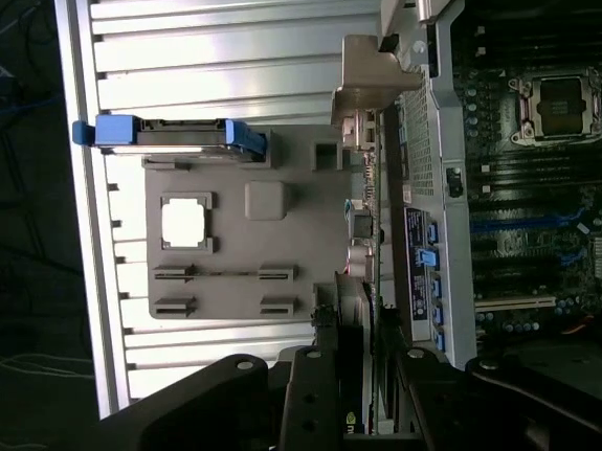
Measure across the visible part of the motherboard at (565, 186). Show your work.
Physical size ≈ 31.5 cm
Endpoints: (561, 18), (570, 333)
Apparent size = √((570 - 561)² + (333 - 18)²) = 315 px
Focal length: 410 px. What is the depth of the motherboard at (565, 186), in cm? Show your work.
Depth = focal length · physical size / apparent size = 410 · 31.5 / 315 = 41.0 cm
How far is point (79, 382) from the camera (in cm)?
131.1
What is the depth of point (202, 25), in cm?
43.7
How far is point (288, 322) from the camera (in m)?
0.455
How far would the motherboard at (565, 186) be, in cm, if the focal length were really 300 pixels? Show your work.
Depth = focal length · physical size / apparent size = 300 · 31.5 / 315 = 30.0 cm
